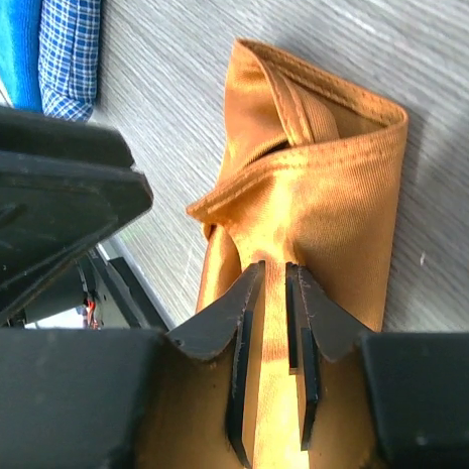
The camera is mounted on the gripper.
If x were measured rightward from the left edge, which of the blue-and-white checked cloth at <70, 25> and the image centre would have the higher x, the centre or the object?
(a) the object
(b) the centre
(b)
If the image were mistakenly rotated 180 degrees, which side of centre would the blue towel at <2, 14> land on, left or right?
(a) left
(b) right
(b)
Reading the photo left to right like a line of English text, do you come to the blue-and-white checked cloth at <70, 25> after or before the photo's centre?
(a) after
(b) before
(b)
